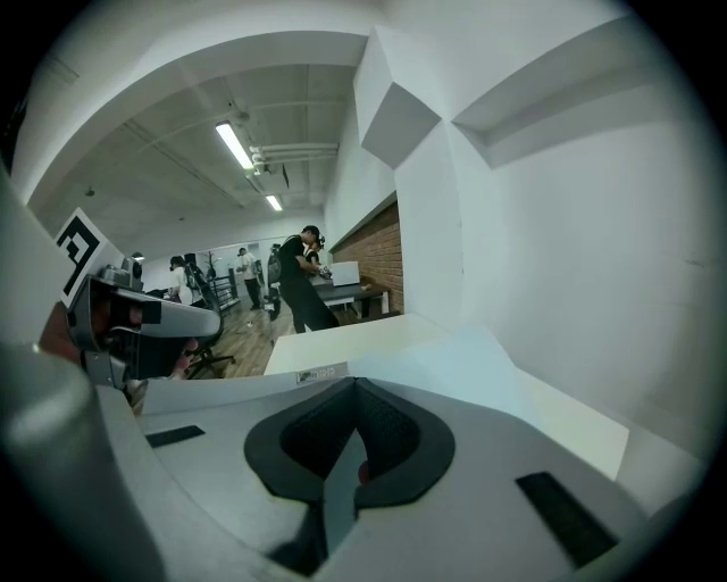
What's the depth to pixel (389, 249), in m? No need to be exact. approximately 1.42 meters
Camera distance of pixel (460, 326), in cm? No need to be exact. approximately 50 centimeters
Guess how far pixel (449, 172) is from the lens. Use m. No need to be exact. approximately 0.43 meters
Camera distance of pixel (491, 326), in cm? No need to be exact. approximately 52 centimeters
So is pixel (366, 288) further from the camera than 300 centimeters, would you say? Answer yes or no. no
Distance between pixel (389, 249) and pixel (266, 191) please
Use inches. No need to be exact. approximately 144 inches
